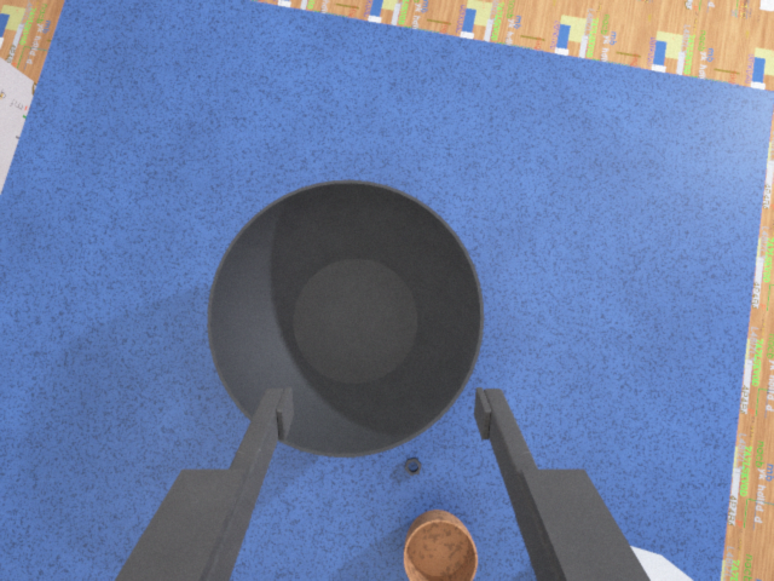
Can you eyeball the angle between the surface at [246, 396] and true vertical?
11°.
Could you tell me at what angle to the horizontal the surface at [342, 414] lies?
55°.
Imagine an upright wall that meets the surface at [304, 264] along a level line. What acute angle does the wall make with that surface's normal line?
48°.
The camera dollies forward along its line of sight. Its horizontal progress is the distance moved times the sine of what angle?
8°.
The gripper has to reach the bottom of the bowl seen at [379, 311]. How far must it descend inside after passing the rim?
5.7 cm.
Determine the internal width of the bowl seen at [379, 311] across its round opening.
14.3 cm.
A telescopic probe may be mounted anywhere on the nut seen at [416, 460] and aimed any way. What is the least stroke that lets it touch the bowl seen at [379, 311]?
4.1 cm.
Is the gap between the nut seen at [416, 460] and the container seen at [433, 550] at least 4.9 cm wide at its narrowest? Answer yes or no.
No.
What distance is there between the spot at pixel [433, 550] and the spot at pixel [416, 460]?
5.4 cm.
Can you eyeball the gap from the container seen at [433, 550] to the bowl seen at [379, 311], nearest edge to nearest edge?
6.1 cm.
